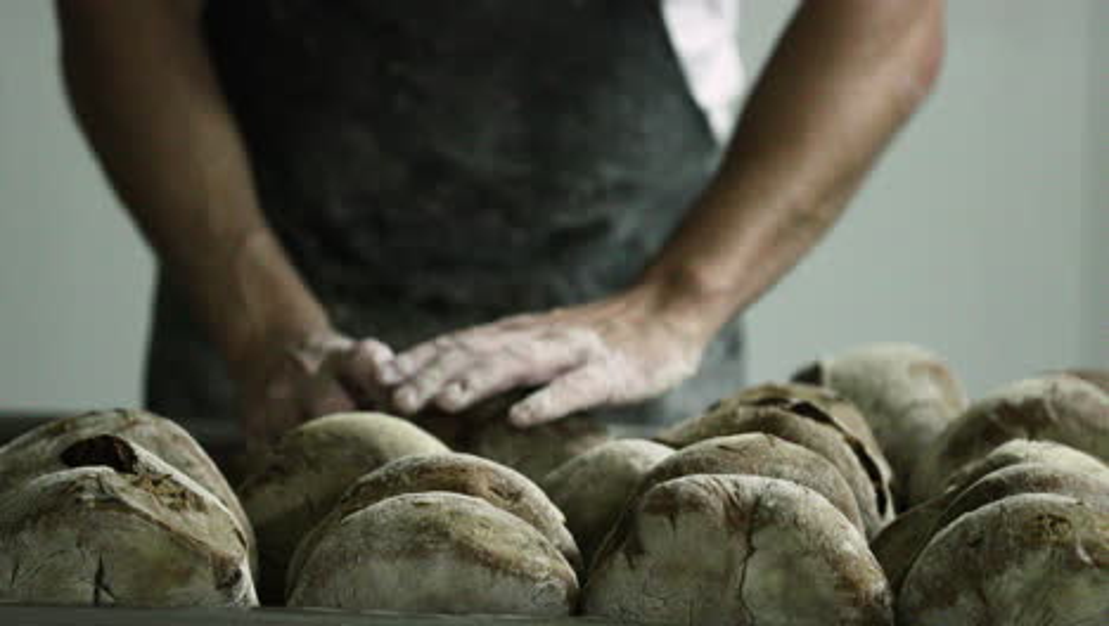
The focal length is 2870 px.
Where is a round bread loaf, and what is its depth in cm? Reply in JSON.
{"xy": [437, 560], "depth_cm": 141.1}
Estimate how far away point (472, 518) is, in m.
1.43
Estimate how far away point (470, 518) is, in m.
1.43
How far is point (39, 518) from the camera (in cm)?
141.7
